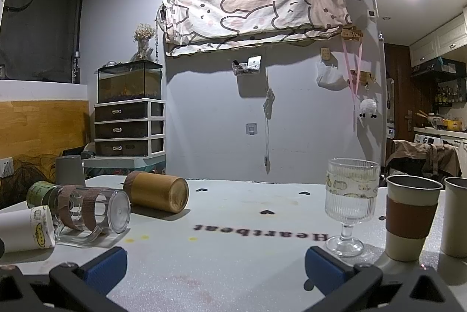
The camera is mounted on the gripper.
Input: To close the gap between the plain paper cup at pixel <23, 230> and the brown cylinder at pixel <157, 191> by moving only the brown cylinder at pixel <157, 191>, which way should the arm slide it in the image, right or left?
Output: left
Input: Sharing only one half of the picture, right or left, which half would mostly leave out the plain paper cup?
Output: right
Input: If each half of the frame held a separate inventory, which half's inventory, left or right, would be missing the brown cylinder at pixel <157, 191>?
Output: right
